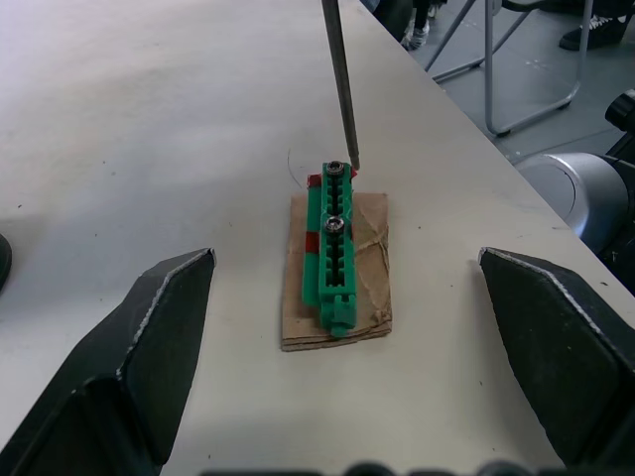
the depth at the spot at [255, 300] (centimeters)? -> 10.4cm.
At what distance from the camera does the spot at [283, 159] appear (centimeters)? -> 14.2cm.
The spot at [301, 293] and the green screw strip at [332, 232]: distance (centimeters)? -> 1.8cm.
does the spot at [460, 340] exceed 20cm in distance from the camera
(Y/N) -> N.
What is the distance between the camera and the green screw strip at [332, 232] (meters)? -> 0.098m.
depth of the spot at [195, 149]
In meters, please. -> 0.151m.
